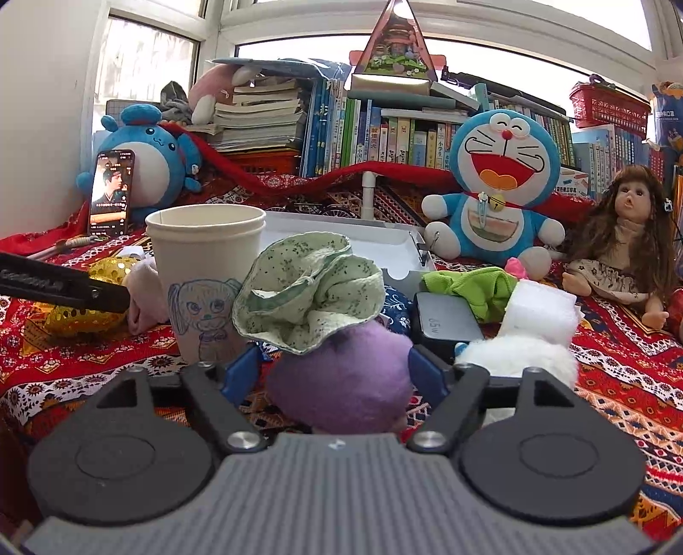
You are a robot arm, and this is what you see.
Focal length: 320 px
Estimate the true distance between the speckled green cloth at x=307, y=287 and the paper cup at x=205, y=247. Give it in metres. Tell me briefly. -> Best guess: 0.060 m.
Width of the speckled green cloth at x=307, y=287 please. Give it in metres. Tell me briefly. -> About 0.077 m.
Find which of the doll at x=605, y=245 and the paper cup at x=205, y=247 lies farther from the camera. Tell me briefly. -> Looks like the doll.
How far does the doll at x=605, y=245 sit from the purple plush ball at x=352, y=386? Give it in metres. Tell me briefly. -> Roughly 0.444 m.
